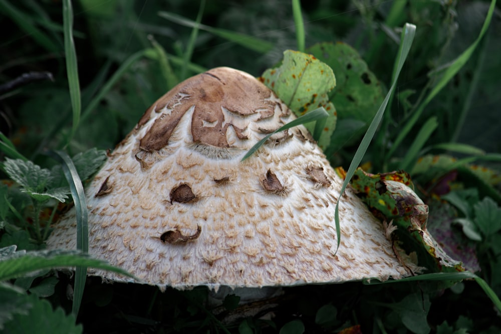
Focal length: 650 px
please estimate depth for the blade of grass over mushroom at x=376, y=121 Answer: 9.9 in
